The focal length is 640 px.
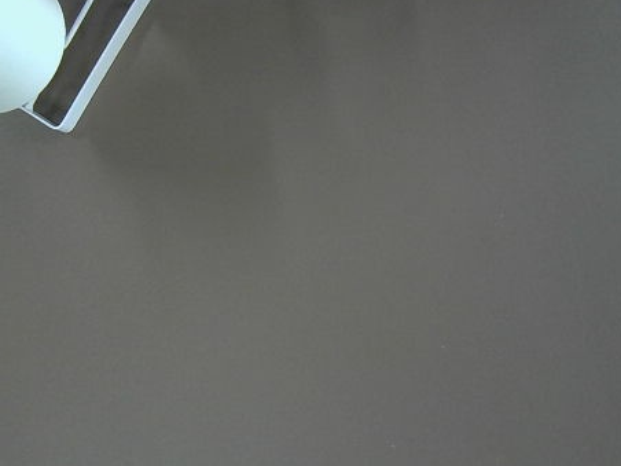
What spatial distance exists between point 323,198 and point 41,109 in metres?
0.19

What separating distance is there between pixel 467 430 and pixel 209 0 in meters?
0.30

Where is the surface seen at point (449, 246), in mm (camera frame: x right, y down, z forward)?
(81, 8, 373)

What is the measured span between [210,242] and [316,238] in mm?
65

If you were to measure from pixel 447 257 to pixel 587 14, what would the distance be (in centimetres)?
16.0

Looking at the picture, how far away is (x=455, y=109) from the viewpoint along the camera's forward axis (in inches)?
14.72

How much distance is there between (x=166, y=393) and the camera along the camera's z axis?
1.279 feet

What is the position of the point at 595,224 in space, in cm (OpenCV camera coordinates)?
(16.1, -0.5, 36.5)

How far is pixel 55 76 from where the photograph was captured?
39.8 cm

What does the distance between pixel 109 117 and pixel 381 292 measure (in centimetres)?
19.9

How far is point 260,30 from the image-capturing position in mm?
387

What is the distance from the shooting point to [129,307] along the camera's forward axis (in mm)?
393

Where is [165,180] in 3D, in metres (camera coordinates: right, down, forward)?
(-0.089, -0.032, 0.392)

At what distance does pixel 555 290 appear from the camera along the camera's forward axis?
0.37 m

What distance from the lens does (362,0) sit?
1.249ft

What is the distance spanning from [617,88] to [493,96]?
68 mm

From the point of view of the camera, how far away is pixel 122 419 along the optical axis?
39.2 centimetres

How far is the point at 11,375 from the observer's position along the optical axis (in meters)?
0.40

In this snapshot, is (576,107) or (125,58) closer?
(576,107)

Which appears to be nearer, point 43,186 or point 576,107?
point 576,107
